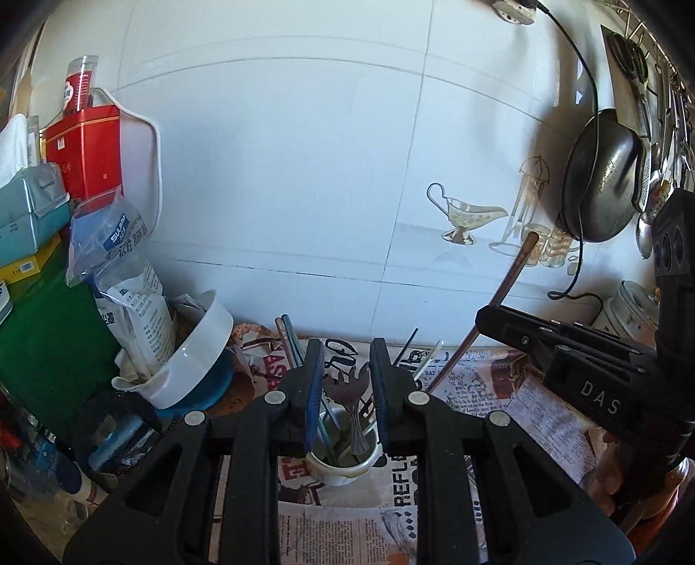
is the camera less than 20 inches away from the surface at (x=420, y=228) yes
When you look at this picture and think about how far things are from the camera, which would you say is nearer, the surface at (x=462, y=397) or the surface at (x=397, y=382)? surface at (x=397, y=382)
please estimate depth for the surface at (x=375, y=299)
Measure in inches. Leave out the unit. 16
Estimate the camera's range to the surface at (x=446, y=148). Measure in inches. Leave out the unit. 11
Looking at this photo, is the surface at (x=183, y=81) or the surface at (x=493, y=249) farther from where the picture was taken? surface at (x=493, y=249)
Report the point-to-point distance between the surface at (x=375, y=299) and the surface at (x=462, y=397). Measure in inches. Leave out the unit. 10
